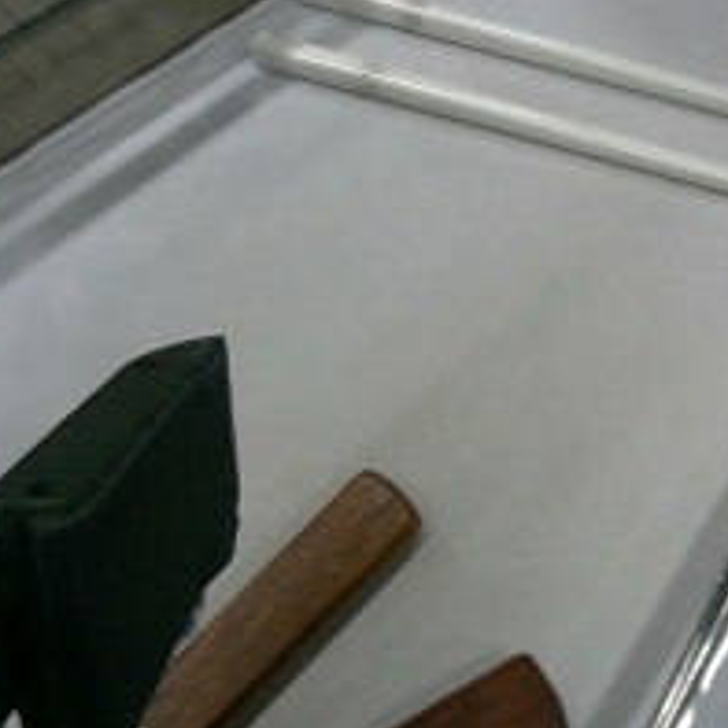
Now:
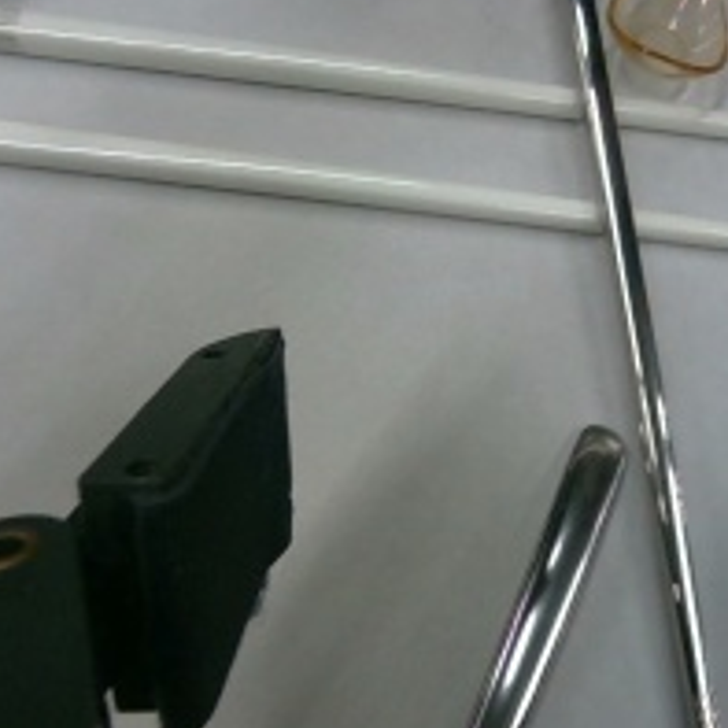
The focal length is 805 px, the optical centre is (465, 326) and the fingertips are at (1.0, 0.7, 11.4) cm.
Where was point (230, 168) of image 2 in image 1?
[568, 132]
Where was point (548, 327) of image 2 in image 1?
out of view
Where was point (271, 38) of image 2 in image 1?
[596, 46]
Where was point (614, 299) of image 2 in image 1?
out of view
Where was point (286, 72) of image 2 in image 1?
[608, 71]
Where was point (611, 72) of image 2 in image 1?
out of view
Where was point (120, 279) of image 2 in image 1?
[484, 197]
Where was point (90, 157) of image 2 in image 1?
[471, 108]
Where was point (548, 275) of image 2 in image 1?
out of view
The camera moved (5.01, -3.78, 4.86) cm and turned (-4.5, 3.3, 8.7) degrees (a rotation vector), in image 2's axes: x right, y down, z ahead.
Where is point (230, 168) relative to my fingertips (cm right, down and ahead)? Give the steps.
Same point in image 1: (568, 132)
Lens distortion: small
Without the rotation = (568, 132) rotated by (4.5, -3.3, -8.7) degrees = (487, 55)
Disparity in x = 487 - 230 = 257 px
Pixels from centre = 487 - 465 = 22 px
Depth = (focal length × move right - pixels from centre × move ahead) / disparity = (805 × 5.01 - 22 × 4.86) / 257 = (4033.05 - 106.92) / 257 = 3926.13 / 257 = 15.3 cm
Right of the camera = (x - centre x) × depth / focal length = (230 - 465) × 15.3 / 805 = -4.5 cm
Down from the camera = (y - centre y) × depth / focal length = (168 - 326) × 15.3 / 805 = -3.0 cm
Offset = (right, down, depth) - fingertips = (-4.5, -3.0, 15.3) - (1.0, 0.7, 11.4) = (-5.5, -3.7, 3.9) cm
Would closing now pinch that exact spot? no
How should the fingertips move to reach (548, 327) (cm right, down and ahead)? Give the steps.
Same point in image 1: out of view, so can't triangulate
Estimated depth ≈ 15.1 cm
Right of the camera = (x - centre x) × depth / focal length = (548 - 465) × 15.1 / 805 = 1.6 cm
Down from the camera = (y - centre y) × depth / focal length = (327 - 326) × 15.1 / 805 = 0.0 cm
Offset = (right, down, depth) - fingertips = (1.6, 0.0, 15.1) - (1.0, 0.7, 11.4) = (0.6, -0.7, 3.7) cm
Would closing now pinch that exact spot? no
